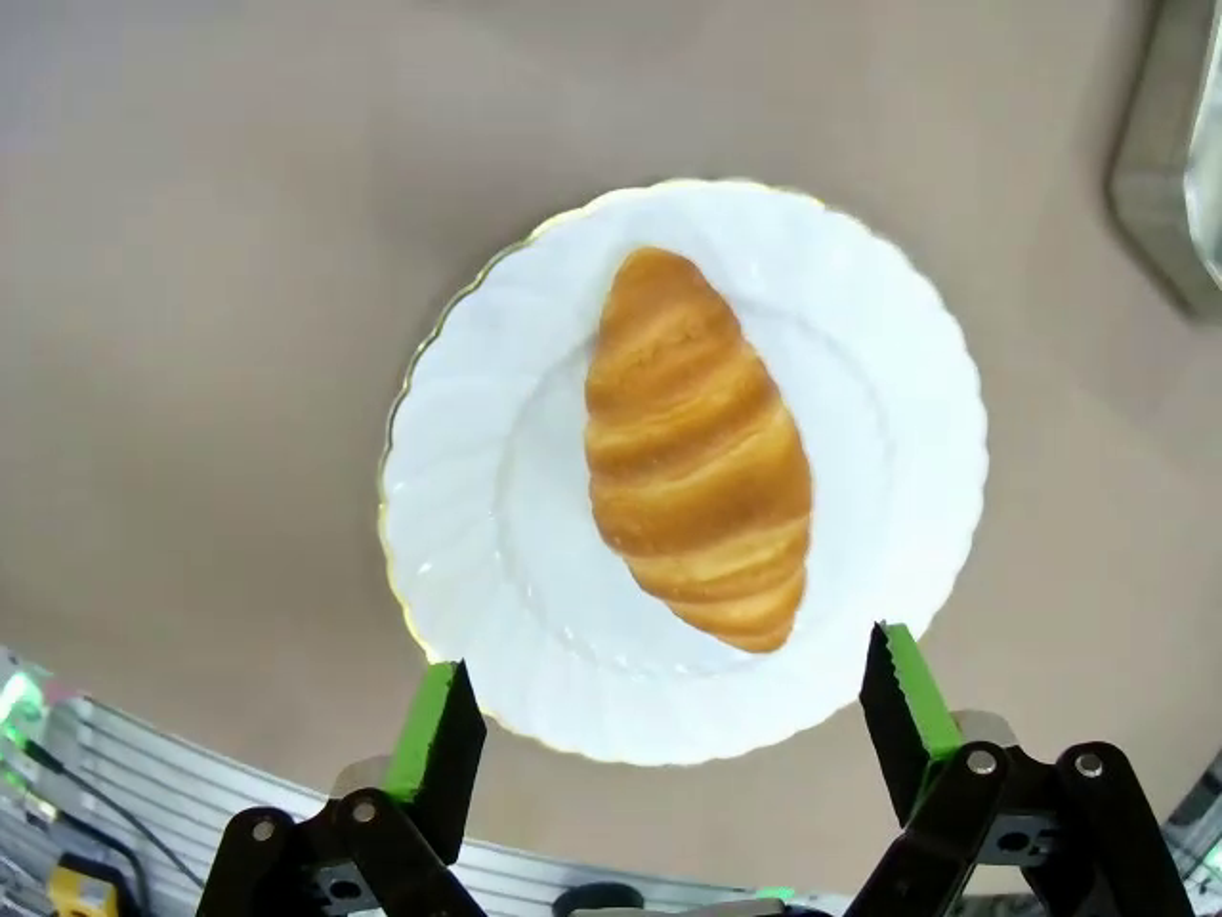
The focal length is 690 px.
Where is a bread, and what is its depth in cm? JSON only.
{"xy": [701, 488], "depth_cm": 19.8}
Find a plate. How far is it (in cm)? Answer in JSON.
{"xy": [506, 581], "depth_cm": 24.0}
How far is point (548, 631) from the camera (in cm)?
25.0
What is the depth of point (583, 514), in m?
0.240
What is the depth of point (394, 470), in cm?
21.7
